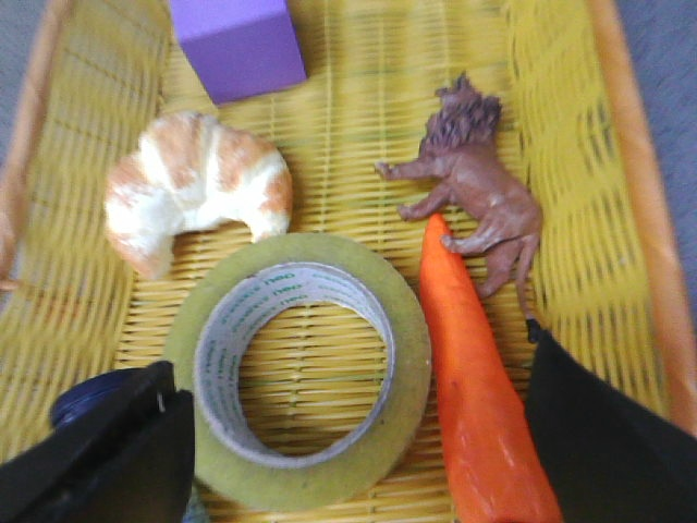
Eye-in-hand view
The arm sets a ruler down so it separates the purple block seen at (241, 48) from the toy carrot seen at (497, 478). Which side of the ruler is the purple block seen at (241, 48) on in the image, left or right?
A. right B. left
B
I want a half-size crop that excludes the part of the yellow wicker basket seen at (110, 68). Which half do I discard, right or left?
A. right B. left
B
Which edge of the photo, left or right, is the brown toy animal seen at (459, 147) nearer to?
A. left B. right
B
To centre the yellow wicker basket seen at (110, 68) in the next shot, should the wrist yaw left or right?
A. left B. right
A
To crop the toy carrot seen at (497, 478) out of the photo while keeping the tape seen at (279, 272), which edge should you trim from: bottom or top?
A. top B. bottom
B
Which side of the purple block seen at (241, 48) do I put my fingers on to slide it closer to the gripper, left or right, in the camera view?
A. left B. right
A
